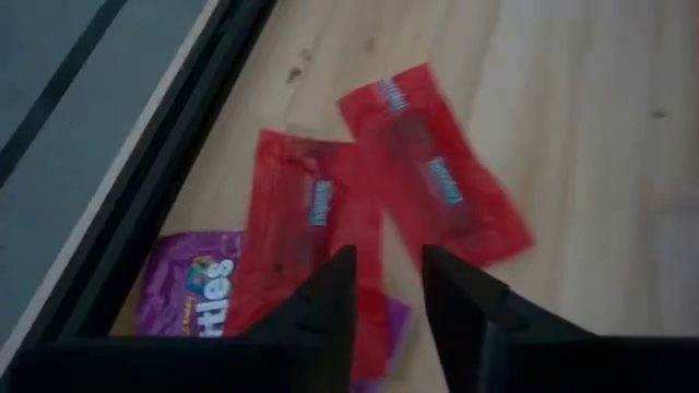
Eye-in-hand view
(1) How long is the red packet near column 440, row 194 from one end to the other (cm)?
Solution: about 11.2 cm
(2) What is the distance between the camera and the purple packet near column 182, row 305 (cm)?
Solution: about 15.1 cm
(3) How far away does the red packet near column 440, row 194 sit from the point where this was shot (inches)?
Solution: about 6.8 in
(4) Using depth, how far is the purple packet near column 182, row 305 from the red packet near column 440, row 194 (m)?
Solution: about 0.128 m
